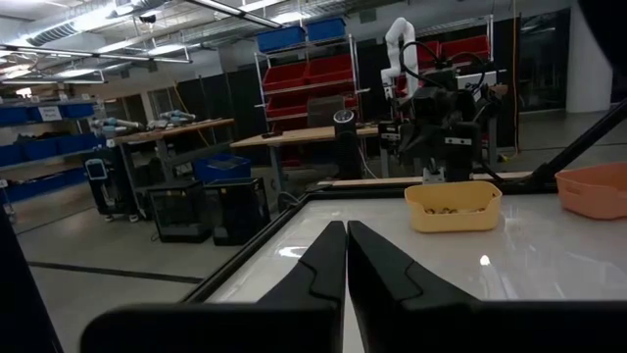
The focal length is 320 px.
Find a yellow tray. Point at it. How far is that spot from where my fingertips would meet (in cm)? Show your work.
Where the fingertips would meet: pixel (345, 234), depth ~ 11.0 cm
Yellow tray: pixel (466, 195), depth ~ 59.1 cm
Forward = object depth - fingertip depth = 59.1 - 11.0 = 48.1 cm
Right of the fingertips ~ 27.3 cm
Down from the fingertips ~ 1.1 cm
Straight-line distance = sqrt(forward**2 + right**2 + down**2) = sqrt(48.1**2 + 27.3**2 + 1.1**2) = 55.3 cm
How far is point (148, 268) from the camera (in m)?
2.455
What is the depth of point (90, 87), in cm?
495.6
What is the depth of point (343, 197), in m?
0.805
